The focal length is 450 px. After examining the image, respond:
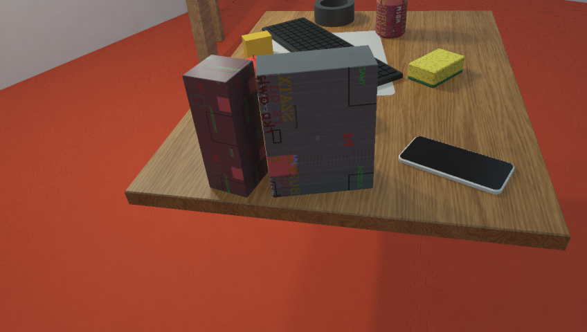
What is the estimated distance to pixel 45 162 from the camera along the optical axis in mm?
1934

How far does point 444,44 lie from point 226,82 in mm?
695

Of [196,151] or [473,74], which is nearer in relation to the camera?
[196,151]

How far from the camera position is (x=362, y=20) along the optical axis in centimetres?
122.8

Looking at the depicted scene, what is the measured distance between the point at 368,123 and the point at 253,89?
6.53 inches

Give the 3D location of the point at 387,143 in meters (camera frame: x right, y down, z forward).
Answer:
(0.160, -0.038, 0.758)

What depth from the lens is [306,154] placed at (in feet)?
2.048

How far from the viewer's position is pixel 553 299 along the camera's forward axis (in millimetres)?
1214

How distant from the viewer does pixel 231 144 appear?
61.9 centimetres

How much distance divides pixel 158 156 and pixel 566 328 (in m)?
1.095

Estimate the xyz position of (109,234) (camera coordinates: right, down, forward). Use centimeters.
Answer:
(-64.0, 23.9, 154.6)

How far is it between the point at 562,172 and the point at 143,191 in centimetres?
152.3

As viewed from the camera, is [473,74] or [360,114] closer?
[360,114]

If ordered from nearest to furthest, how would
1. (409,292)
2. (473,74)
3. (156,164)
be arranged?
(156,164), (473,74), (409,292)

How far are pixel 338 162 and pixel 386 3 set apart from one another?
0.591m

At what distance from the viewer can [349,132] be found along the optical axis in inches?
23.84

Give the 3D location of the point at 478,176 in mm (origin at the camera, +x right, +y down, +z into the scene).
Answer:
(274, 16, 660)

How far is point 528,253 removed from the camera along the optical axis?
134.4 cm

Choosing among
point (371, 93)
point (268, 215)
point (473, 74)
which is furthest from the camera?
point (473, 74)

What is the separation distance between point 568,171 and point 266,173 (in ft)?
4.538

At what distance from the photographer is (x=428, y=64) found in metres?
0.903

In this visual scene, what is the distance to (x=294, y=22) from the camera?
1.208m
